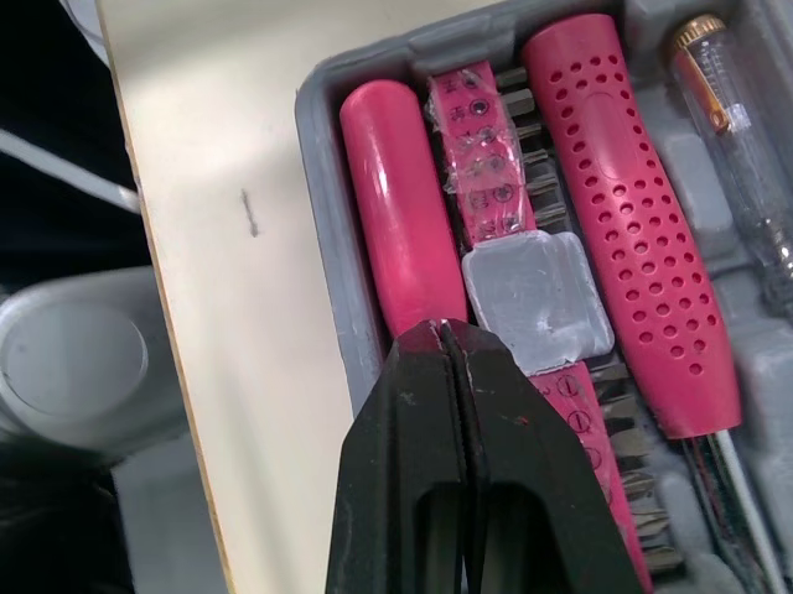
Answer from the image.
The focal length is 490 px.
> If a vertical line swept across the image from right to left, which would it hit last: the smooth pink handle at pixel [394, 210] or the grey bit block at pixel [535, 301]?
the smooth pink handle
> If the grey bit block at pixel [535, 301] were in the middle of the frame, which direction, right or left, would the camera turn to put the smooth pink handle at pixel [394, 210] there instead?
left
